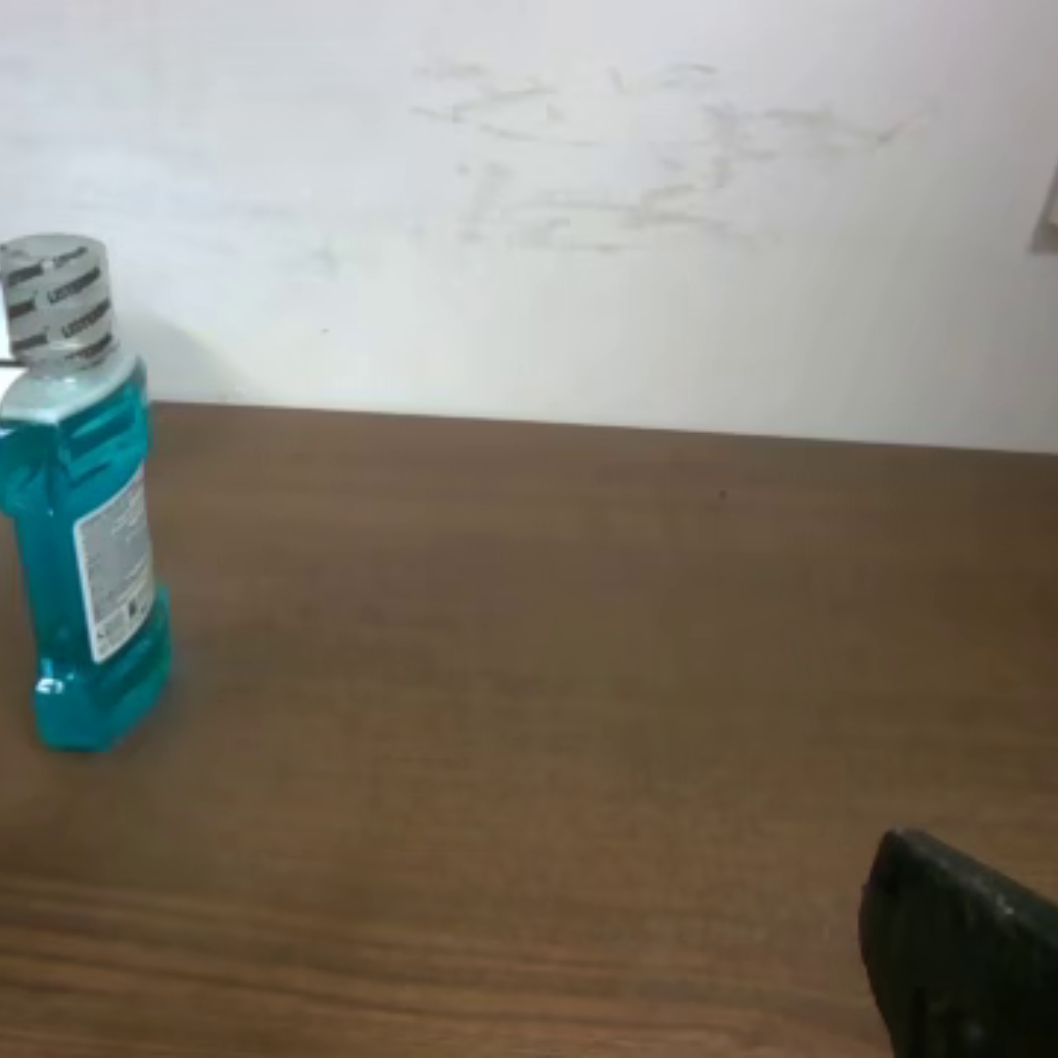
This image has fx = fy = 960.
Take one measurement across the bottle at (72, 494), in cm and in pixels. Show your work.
True size: about 17.5 cm
Edges: (48, 237), (96, 747)
Size in pixels = sqrt((96 - 48)^2 + (747 - 237)^2) = 512 px
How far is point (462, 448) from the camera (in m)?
0.59
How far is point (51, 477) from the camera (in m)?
0.29
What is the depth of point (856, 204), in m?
0.55
